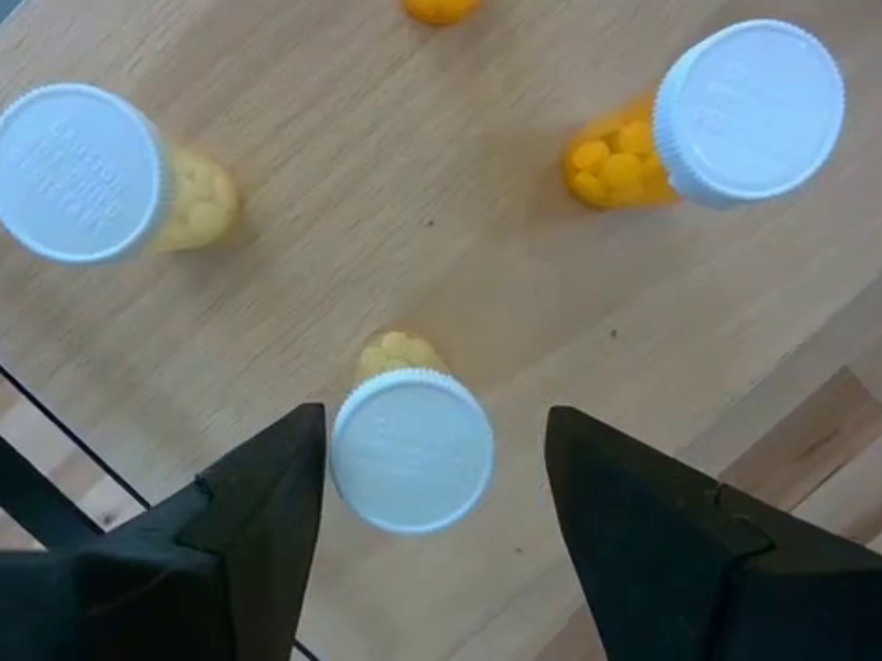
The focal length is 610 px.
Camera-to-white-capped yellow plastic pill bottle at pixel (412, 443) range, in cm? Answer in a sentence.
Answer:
The depth is 9.3 cm.
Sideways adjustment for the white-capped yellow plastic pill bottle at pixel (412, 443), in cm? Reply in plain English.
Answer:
Roughly 0.7 cm to the left for the white-capped yellow plastic pill bottle at pixel (412, 443).
